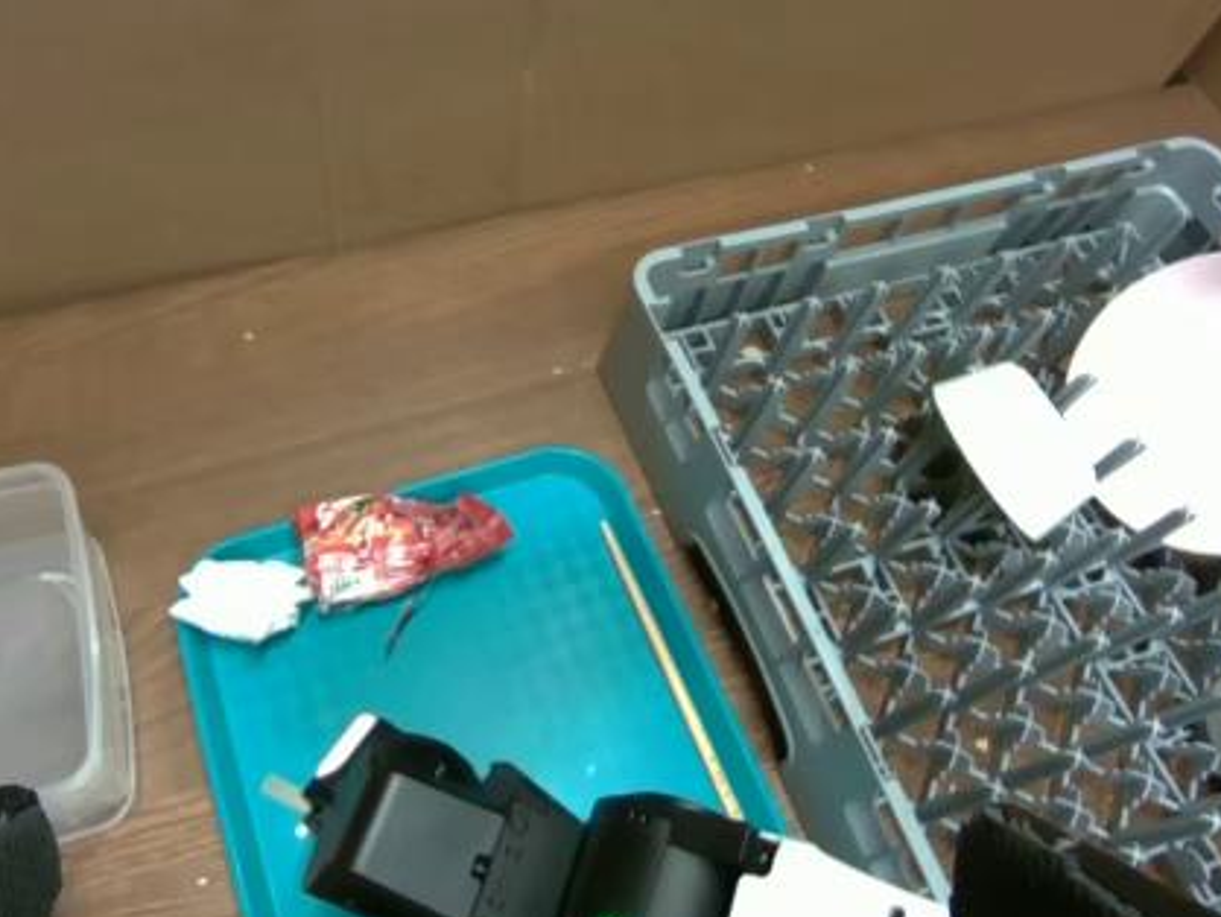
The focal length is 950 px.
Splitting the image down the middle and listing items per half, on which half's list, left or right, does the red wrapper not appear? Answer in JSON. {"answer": "right"}
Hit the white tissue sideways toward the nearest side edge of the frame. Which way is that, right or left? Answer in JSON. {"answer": "left"}
